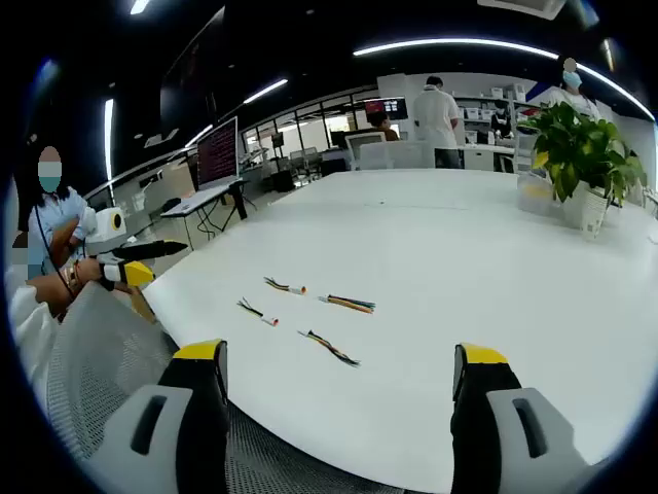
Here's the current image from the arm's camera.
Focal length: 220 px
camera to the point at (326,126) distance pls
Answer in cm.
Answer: 503.0cm
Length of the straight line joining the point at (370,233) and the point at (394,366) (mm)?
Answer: 310mm
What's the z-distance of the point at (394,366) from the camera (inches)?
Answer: 7.5in
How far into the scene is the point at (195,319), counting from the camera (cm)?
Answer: 30.2cm
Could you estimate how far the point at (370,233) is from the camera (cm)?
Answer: 45.9cm
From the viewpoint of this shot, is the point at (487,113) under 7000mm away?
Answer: yep
